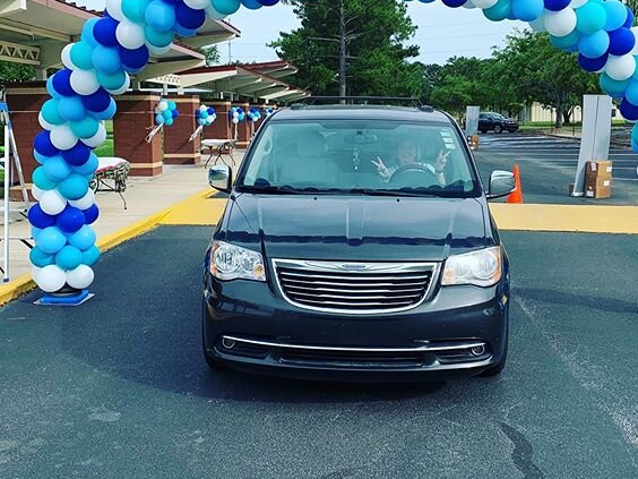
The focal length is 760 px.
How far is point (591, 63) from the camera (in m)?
6.424
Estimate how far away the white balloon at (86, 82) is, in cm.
645.3
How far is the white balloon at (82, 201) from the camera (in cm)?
702.0
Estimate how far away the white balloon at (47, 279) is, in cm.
680.9
